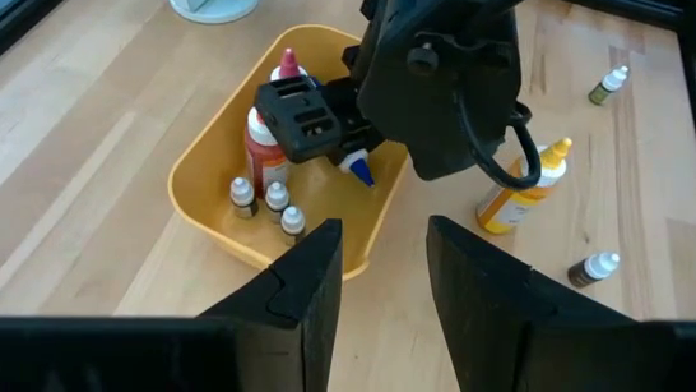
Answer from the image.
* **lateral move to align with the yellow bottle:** 11.2 cm to the right
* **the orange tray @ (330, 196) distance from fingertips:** 25.2 cm
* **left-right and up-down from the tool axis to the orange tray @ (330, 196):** 2.8 cm to the left / 9.2 cm down
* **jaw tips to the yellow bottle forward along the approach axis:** 19.8 cm
